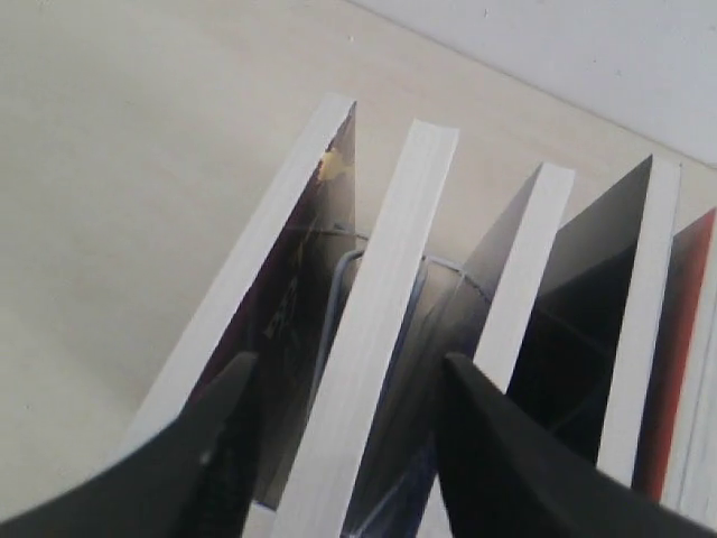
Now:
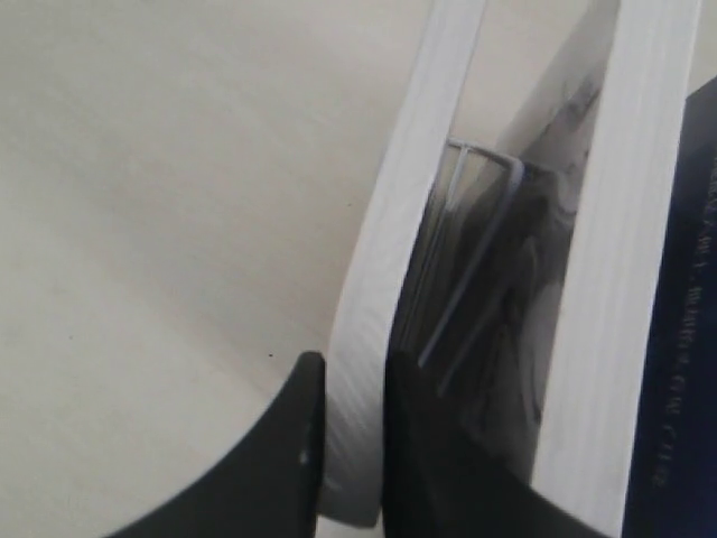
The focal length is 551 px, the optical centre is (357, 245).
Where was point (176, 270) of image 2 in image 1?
[123, 351]
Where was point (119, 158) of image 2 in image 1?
[83, 256]
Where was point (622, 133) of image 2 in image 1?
[375, 241]
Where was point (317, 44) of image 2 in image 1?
[258, 162]
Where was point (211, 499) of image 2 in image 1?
on the gripper
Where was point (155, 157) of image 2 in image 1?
[114, 254]
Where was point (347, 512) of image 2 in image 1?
moved
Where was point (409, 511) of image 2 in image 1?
on the gripper
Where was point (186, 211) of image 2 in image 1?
[136, 300]
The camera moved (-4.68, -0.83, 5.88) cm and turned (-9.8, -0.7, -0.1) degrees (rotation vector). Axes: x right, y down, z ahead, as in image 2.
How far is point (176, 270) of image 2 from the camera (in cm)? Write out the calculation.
Same point in image 1: (123, 351)
Lens distortion: small
Without the rotation = (123, 351) rotated by (9.8, 0.7, 0.1) degrees = (135, 255)
Shift in x = 135 − 176 = -41 px
Pixels from centre = 135 − 357 = -222 px
Depth = (focal length × move right − pixels from centre × move ahead) / shift = (551 × (-4.68) − (-222) × 5.88) / (-41) = (-2578.68 − (-1305.36)) / (-41) = -1273.32 / (-41) = 31.1 cm
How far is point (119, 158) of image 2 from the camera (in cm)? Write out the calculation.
Same point in image 1: (83, 256)
Lens distortion: small
Without the rotation = (83, 256) rotated by (9.8, 0.7, 0.1) degrees = (88, 161)
Shift in x = 88 − 119 = -31 px
Pixels from centre = 88 − 357 = -269 px
Depth = (focal length × move right − pixels from centre × move ahead) / shift = (551 × (-4.68) − (-269) × 5.88) / (-31) = (-2578.68 − (-1581.72)) / (-31) = -996.96 / (-31) = 32.2 cm
